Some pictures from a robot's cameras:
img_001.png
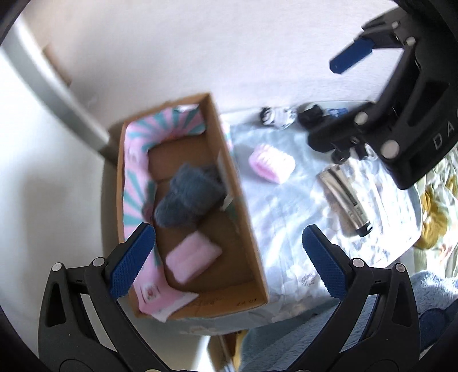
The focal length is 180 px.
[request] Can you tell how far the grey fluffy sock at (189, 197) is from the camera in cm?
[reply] around 25.3 cm
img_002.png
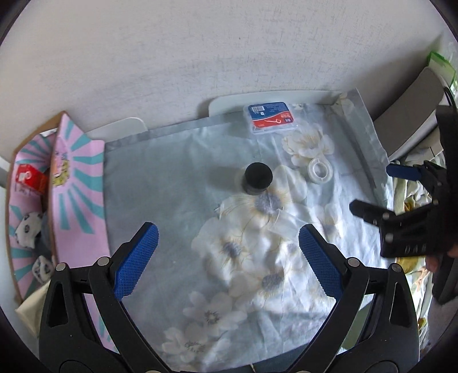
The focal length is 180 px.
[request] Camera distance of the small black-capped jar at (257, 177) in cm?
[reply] around 21.3 cm
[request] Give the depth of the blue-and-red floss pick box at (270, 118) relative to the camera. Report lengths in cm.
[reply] around 25.5 cm
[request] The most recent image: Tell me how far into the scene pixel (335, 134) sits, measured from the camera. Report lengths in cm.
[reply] around 27.2 cm
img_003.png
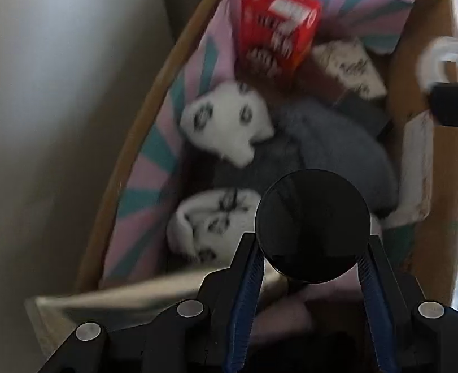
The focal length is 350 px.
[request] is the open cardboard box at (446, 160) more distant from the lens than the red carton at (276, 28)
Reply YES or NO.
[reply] NO
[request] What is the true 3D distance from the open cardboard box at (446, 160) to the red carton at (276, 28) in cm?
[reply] around 14.2 cm
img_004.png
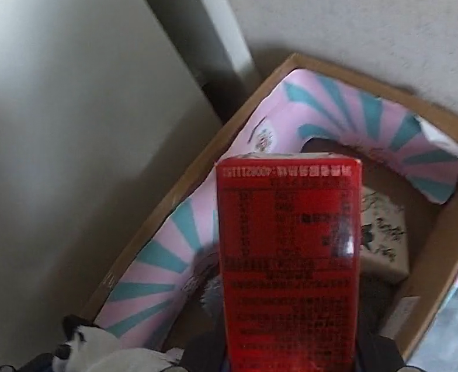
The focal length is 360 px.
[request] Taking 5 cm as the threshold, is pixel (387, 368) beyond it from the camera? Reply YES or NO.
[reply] YES
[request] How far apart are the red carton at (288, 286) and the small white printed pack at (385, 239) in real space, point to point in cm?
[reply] around 18.0 cm
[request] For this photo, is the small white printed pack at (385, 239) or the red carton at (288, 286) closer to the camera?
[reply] the red carton
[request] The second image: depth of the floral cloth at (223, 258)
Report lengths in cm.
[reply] around 19.6 cm
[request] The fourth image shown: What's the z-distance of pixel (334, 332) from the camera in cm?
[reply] around 7.7 cm
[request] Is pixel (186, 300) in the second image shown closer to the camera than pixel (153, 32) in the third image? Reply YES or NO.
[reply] YES
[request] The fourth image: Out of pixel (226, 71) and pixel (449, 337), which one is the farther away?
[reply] pixel (226, 71)
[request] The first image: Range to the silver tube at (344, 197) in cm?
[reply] around 27.8 cm
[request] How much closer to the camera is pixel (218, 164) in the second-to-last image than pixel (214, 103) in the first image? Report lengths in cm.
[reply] 3.8 cm
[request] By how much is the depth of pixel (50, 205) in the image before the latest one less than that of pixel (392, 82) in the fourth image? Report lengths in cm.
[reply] 3.0 cm
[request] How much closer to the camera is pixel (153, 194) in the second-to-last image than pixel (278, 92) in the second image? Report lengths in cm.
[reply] 4.0 cm
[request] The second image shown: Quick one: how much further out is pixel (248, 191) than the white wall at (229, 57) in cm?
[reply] around 5.7 cm
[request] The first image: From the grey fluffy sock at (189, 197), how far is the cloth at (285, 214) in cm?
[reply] around 16.5 cm
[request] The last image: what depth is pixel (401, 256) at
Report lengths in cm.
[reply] around 22.4 cm
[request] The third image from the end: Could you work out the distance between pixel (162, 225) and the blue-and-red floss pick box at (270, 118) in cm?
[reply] around 21.8 cm
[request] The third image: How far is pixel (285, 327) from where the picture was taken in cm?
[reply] around 20.3 cm
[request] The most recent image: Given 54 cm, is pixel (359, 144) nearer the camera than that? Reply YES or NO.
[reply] YES
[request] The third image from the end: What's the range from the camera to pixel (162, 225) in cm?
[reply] around 20.6 cm
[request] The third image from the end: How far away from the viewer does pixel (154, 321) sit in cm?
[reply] around 16.0 cm
